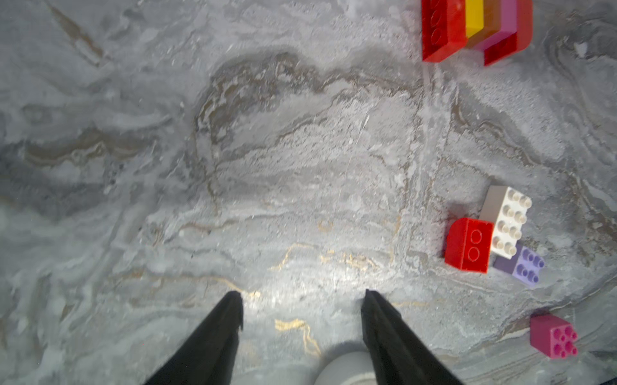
the pink brick at [553, 334] left/right of gripper: right
gap fingertips the red lego brick at [468, 241]: 19.7 cm
Camera frame vertical offset sign from the tool axis for the pink brick at [553, 334]: down
fingertip plane to the pink brick at [553, 334]: 7.6 cm
